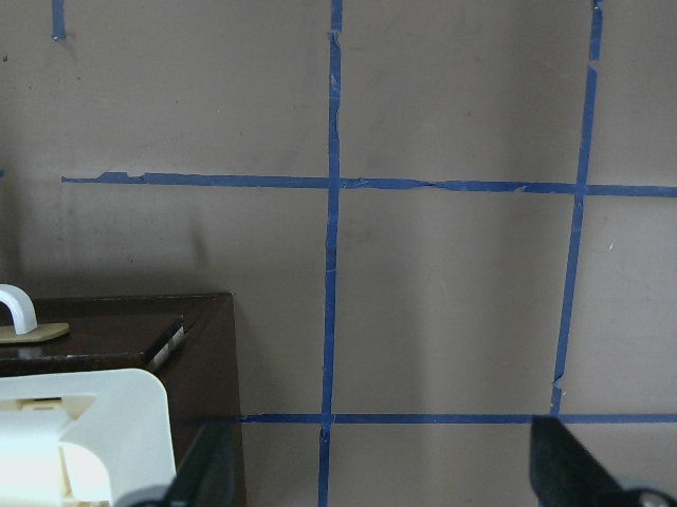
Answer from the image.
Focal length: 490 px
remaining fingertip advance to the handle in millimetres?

Approx. 185 mm.

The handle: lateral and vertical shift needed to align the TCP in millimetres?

239 mm left and 5 mm up to line up with the handle.

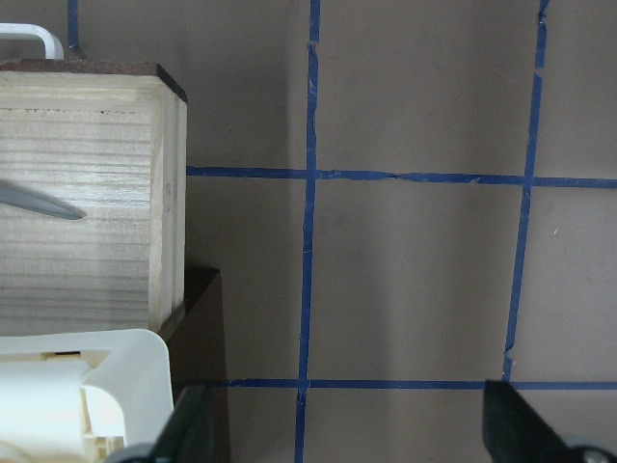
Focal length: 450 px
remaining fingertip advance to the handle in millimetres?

Approx. 178 mm.

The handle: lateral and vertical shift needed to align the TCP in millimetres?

228 mm left and 188 mm up to line up with the handle.

